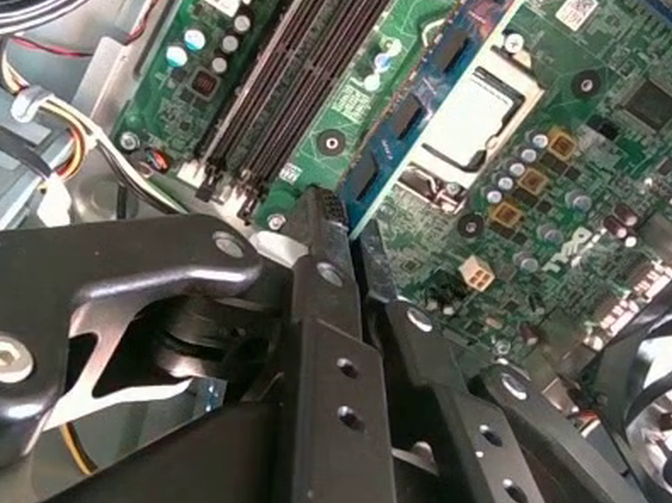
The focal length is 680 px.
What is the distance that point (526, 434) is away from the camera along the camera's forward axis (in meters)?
0.11

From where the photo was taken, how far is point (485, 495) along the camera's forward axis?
83 mm

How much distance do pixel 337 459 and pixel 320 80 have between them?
21.3 centimetres

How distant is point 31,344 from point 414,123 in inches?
4.37

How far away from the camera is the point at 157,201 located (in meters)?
0.29

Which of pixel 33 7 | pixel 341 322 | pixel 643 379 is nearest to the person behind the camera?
pixel 341 322

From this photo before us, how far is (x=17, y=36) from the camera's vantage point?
270 millimetres

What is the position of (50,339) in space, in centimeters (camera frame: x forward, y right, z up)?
(7.7, -3.4, -1.0)

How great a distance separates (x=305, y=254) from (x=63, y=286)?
0.06m

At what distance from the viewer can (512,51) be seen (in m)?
0.27

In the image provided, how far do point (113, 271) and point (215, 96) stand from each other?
0.624 ft

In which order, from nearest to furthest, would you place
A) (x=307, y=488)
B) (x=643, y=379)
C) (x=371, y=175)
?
(x=307, y=488) < (x=371, y=175) < (x=643, y=379)

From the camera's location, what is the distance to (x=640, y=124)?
29.4cm

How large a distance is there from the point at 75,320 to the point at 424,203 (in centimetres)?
23.0

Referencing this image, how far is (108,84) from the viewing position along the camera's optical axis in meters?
0.28

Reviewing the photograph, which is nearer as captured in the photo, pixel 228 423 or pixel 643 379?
pixel 228 423

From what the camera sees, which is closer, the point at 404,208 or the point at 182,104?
the point at 182,104

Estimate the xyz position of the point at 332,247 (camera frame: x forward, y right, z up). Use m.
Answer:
(0.147, -0.001, 0.001)

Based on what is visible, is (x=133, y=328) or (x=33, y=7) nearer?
(x=133, y=328)

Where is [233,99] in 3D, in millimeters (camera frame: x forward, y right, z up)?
(258, -39, 58)

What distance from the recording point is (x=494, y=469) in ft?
0.29

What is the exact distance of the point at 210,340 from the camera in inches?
4.42
